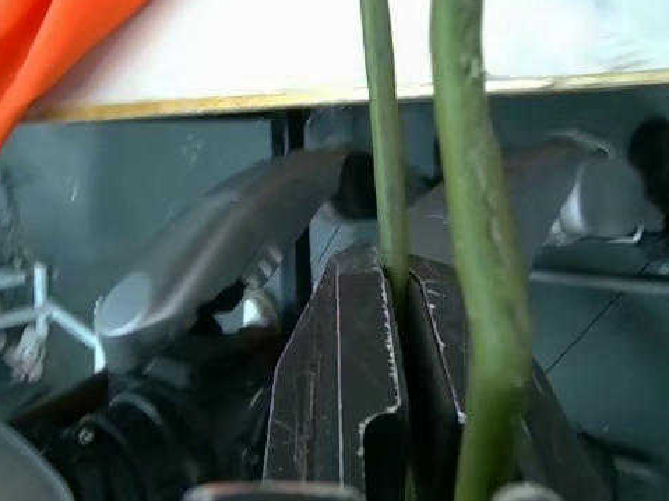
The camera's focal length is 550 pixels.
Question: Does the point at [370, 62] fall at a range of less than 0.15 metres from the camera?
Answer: yes

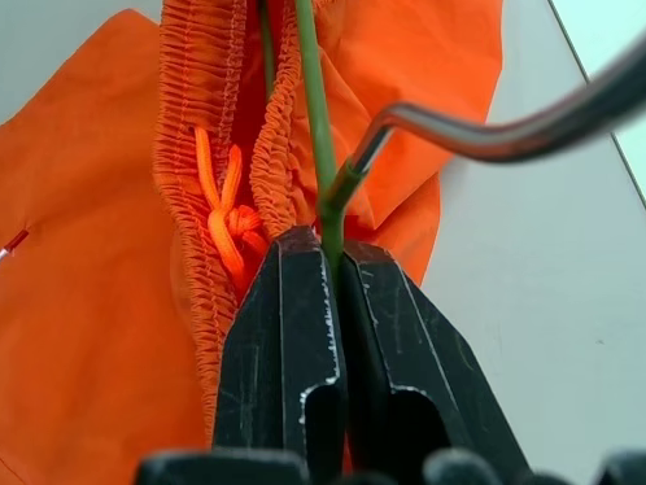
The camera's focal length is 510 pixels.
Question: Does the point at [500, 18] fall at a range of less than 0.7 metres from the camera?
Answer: yes

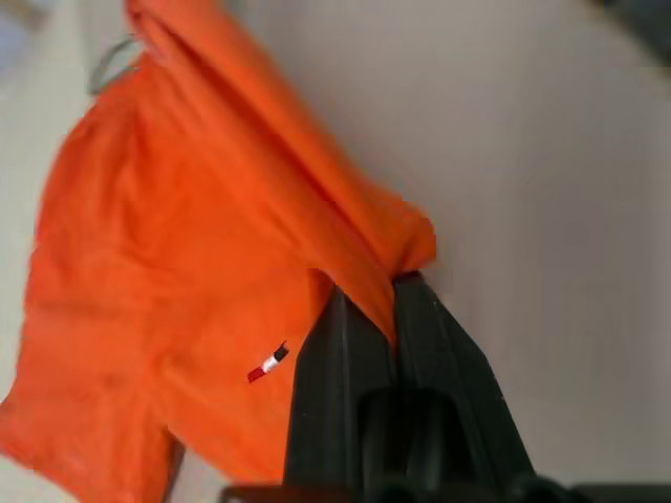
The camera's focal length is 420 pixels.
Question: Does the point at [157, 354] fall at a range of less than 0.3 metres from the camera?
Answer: yes

